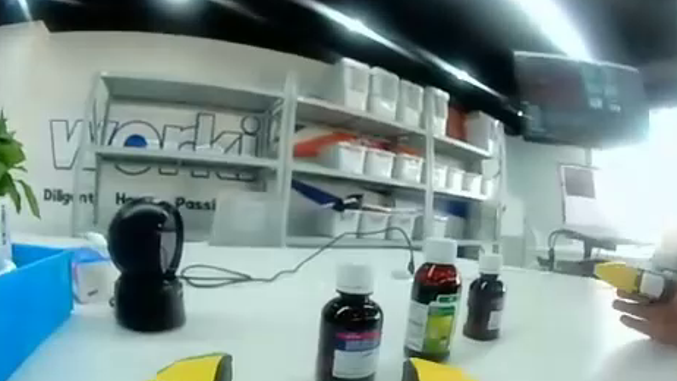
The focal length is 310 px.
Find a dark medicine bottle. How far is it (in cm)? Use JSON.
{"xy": [350, 318], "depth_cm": 20.6}
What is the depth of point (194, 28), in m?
2.383
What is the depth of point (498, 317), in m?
0.288
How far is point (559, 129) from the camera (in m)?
0.782
